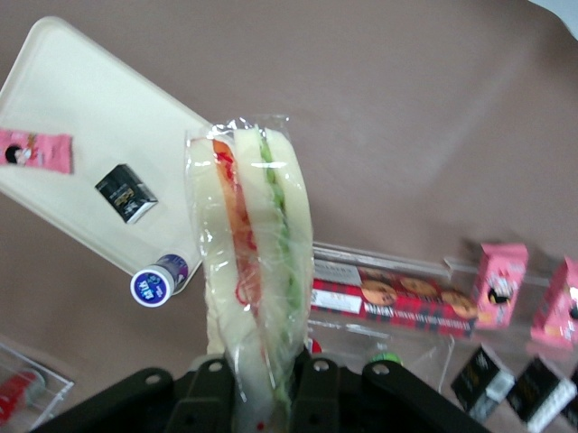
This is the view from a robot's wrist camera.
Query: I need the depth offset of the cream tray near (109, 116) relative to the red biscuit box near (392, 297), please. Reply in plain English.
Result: The cream tray near (109, 116) sits 0.085 m further back.
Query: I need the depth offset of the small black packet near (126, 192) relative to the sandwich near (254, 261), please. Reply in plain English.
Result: The small black packet near (126, 192) sits 0.370 m further back.
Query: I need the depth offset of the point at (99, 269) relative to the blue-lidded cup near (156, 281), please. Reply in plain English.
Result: The point at (99, 269) sits 0.089 m further back.
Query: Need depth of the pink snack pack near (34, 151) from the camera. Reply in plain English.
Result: Depth: 0.487 m.
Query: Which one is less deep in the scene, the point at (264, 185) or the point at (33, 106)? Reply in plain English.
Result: The point at (264, 185) is nearer.
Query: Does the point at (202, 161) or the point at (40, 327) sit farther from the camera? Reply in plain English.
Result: The point at (40, 327) is the more distant one.
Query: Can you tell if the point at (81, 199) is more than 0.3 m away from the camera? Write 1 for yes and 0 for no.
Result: 1
